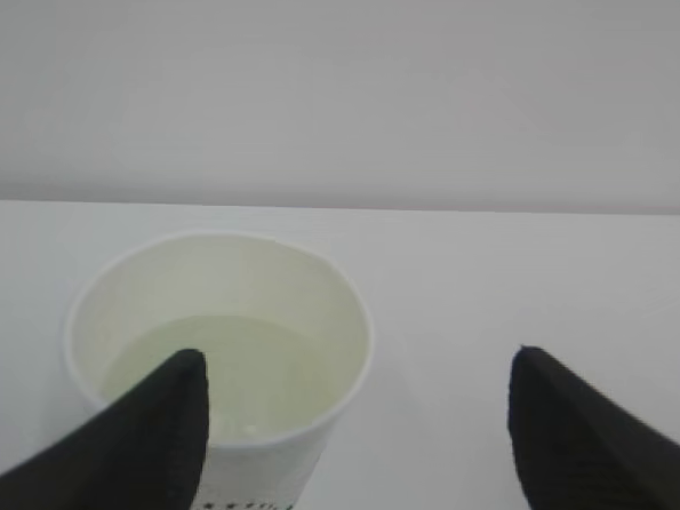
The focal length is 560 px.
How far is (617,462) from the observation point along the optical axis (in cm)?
7.5

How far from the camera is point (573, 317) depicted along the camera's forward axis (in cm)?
42.2

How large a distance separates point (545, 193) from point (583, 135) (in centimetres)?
7.1

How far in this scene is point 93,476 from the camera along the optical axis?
0.072 m

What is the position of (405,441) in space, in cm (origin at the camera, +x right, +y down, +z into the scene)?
(3.6, 10.4, 31.5)

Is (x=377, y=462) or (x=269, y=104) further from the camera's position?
(x=269, y=104)

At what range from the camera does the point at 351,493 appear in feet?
0.939

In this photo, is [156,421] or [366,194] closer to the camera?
[156,421]

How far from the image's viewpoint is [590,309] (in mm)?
434

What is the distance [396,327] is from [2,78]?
12.99 inches

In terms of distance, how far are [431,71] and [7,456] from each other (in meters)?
0.404

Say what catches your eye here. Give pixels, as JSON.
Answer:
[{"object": "paper cup", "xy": [217, 331]}, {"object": "water", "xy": [230, 369]}]

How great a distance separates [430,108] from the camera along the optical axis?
504mm

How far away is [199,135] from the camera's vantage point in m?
0.468

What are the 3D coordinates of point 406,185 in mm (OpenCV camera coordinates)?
(66, -68, 552)

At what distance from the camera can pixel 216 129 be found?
1.536 ft

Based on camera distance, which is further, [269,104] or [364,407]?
[269,104]

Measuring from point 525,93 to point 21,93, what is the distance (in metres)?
0.416
